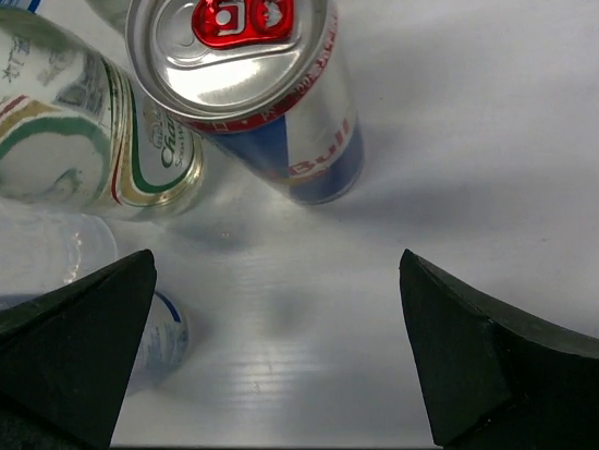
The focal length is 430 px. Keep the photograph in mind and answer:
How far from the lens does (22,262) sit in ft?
0.608

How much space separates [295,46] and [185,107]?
30 millimetres

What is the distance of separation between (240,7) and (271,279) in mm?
151

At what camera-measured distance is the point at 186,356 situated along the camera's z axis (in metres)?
0.231

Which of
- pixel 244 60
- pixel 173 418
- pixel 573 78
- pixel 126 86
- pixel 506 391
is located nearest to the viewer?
pixel 506 391

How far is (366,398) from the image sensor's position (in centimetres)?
21.1

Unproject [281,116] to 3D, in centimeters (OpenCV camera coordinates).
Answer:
(-0.4, -2.7, 10.4)

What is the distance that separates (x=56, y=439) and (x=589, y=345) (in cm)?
10.4

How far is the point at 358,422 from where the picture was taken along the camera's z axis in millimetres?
211

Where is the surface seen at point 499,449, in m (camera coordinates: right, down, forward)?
(0.036, 0.041, 0.079)

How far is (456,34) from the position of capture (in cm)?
21.8

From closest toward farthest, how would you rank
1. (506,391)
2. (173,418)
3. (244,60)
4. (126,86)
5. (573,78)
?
(506,391) < (244,60) < (126,86) < (573,78) < (173,418)

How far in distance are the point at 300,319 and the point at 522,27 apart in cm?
18.5

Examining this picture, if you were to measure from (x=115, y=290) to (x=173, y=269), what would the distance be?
0.122 metres

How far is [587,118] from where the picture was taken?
0.661 feet

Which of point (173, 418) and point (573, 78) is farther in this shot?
point (173, 418)

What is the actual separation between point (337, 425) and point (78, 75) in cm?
18.9

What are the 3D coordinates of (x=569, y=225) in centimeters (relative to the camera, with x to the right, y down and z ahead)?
(12.5, 0.0, 19.9)

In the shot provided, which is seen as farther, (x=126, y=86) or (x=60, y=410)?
(x=126, y=86)

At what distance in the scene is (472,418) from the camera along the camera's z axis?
0.090 m

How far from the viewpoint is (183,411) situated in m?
0.230

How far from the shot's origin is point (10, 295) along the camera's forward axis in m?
0.180

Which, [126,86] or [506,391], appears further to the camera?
[126,86]
